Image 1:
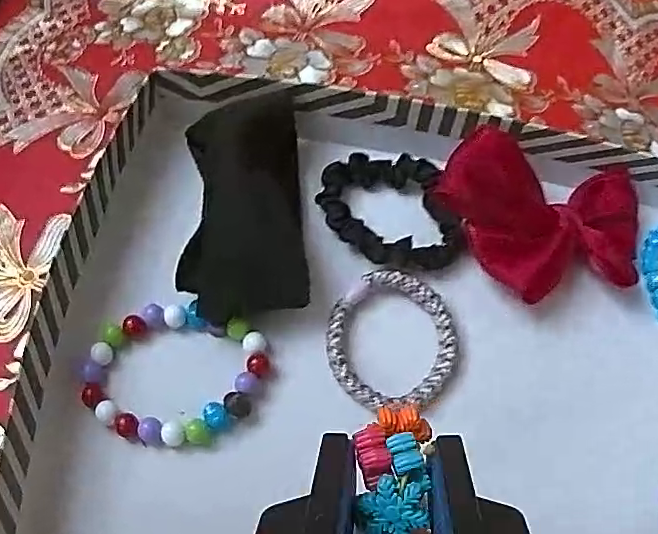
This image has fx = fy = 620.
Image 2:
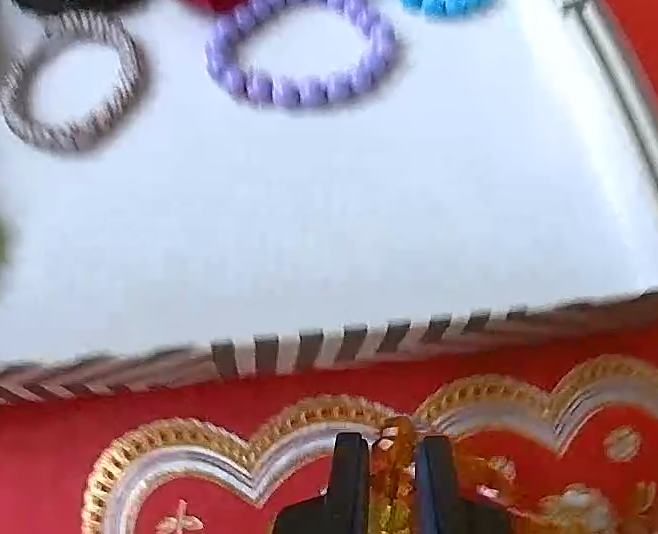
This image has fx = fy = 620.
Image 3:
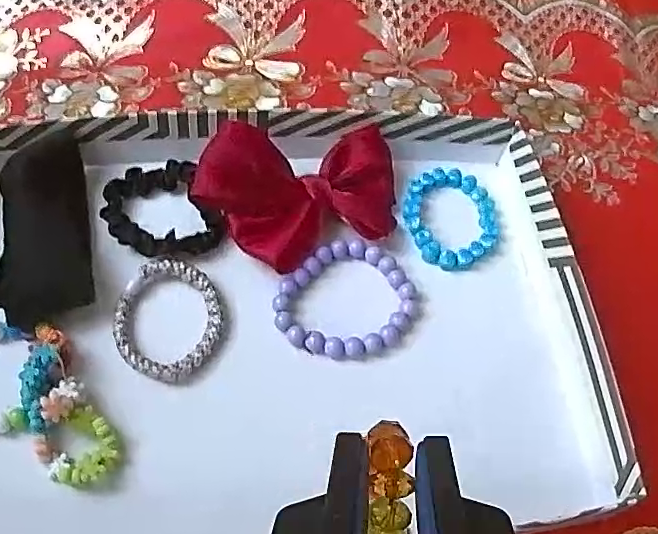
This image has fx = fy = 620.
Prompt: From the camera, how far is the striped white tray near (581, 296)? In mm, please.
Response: The depth of the striped white tray near (581, 296) is 282mm.

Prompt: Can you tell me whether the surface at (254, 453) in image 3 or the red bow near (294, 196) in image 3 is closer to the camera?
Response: Weighing the surface at (254, 453) in image 3 against the red bow near (294, 196) in image 3 for camera distance, the nearer is the surface at (254, 453) in image 3.

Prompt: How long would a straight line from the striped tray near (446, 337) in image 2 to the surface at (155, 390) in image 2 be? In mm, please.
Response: distance from the striped tray near (446, 337) in image 2 to the surface at (155, 390) in image 2 is roughly 82mm

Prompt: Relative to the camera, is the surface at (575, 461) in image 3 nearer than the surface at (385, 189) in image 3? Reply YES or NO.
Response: YES

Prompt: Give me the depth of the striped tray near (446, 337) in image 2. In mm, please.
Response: The z-distance from the camera to the striped tray near (446, 337) in image 2 is 152mm.

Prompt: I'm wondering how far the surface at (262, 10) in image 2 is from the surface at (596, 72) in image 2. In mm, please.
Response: From the surface at (596, 72) in image 2 to the surface at (262, 10) in image 2 it is 131mm.

